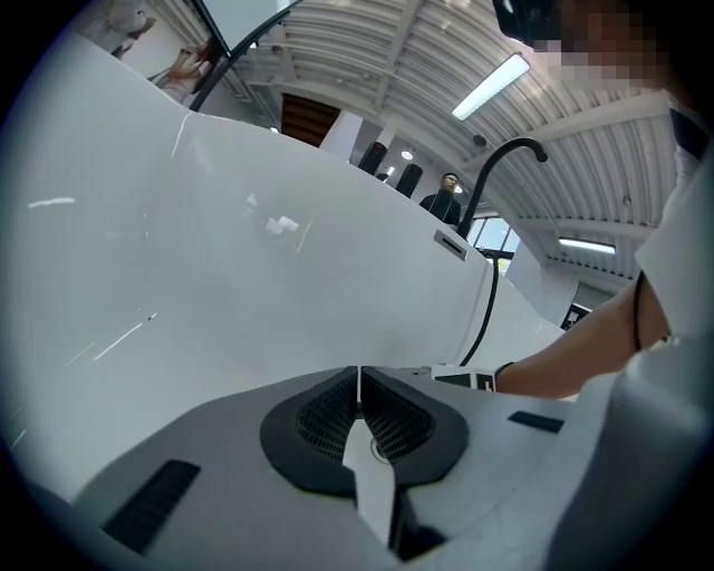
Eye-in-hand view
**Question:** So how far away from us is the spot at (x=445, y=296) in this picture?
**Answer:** 40 cm or so.

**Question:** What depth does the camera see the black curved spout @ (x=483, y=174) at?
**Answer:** Around 35 cm.

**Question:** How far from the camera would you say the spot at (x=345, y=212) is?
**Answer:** Approximately 32 cm.

